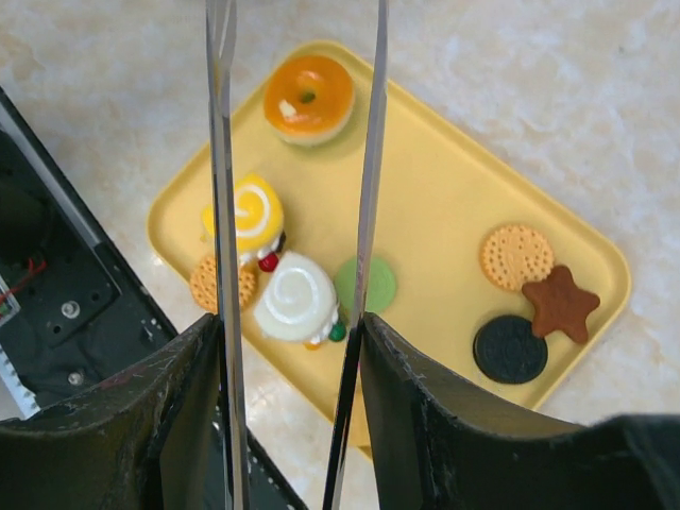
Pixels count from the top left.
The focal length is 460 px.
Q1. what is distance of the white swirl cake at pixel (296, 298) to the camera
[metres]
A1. That's 0.308 m.

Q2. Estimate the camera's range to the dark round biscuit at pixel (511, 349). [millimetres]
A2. I'd estimate 315 mm.

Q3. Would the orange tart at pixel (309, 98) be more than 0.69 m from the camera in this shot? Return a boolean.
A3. False

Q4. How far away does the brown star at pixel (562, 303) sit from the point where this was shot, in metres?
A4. It's about 0.313 m away.

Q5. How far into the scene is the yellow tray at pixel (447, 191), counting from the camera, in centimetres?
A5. 34.9 cm.

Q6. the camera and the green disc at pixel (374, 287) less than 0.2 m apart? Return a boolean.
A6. False

